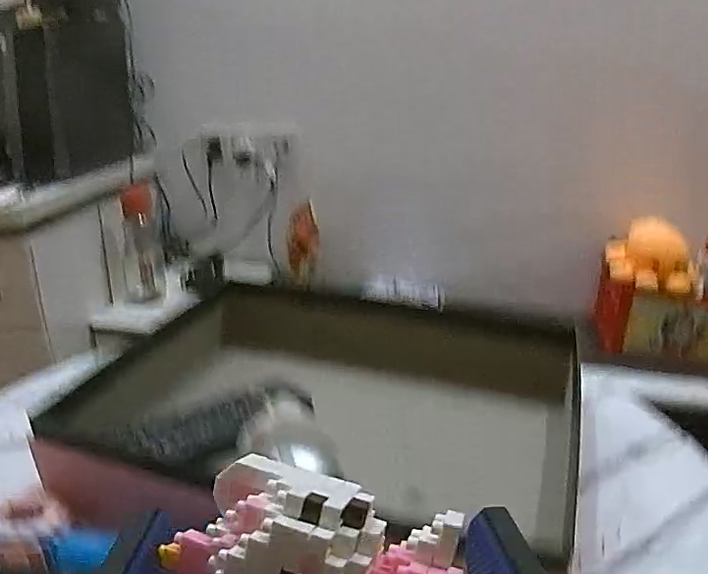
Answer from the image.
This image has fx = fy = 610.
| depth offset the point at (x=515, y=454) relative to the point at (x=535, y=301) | -1.051 meters |
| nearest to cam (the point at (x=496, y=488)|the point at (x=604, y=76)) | the point at (x=496, y=488) |
